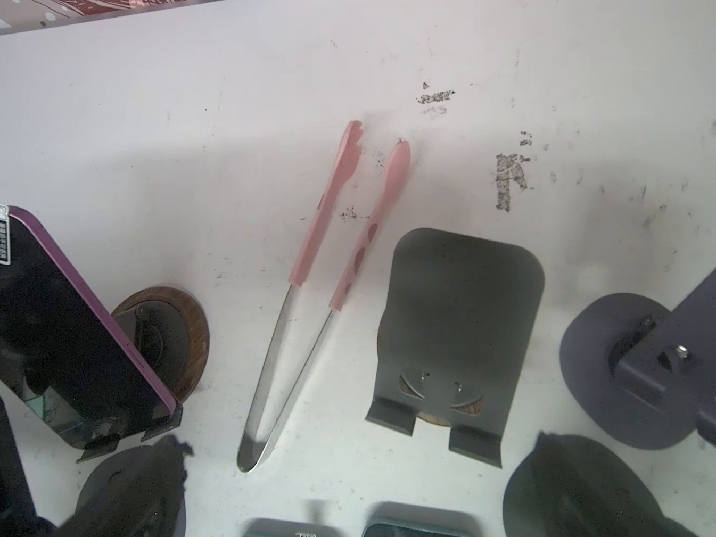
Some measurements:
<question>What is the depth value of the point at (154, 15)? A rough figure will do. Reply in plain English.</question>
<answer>About 15 inches.</answer>
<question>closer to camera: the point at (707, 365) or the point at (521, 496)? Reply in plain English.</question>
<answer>The point at (707, 365) is nearer the lens.</answer>
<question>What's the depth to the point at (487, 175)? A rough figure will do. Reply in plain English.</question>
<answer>Estimated at 11 inches.</answer>
